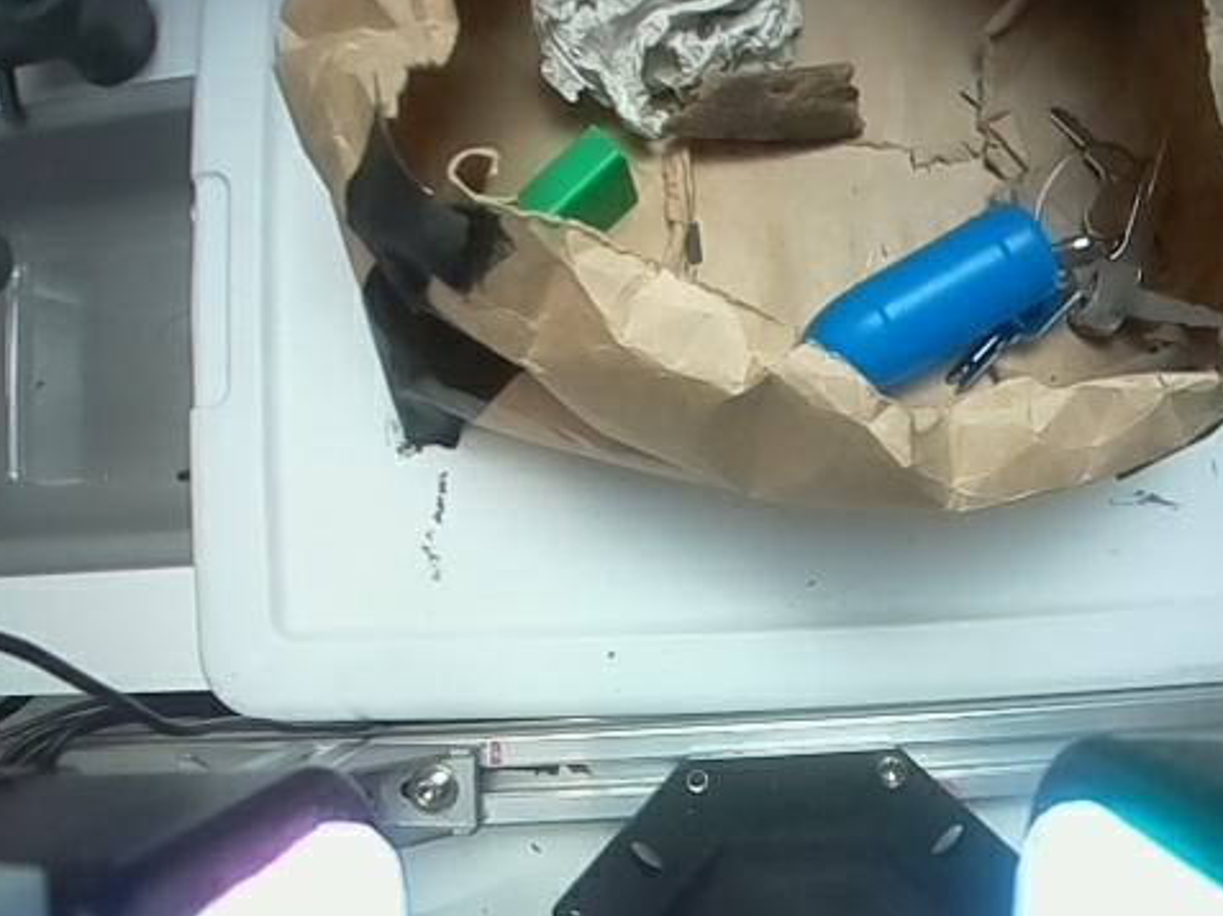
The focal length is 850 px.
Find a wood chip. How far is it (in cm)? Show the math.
Position in the image: (770, 109)
Endpoints: (671, 117), (857, 100)
Size in pixels = sqrt((857 - 671)**2 + (117 - 100)**2) = 187 px
Actual size ~ 6.4 cm
Depth = focal length * actual size / size in pixels = 850 * 6.4 / 187 = 29.1 cm
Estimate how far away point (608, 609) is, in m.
0.283
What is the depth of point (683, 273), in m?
0.287
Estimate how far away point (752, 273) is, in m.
0.288
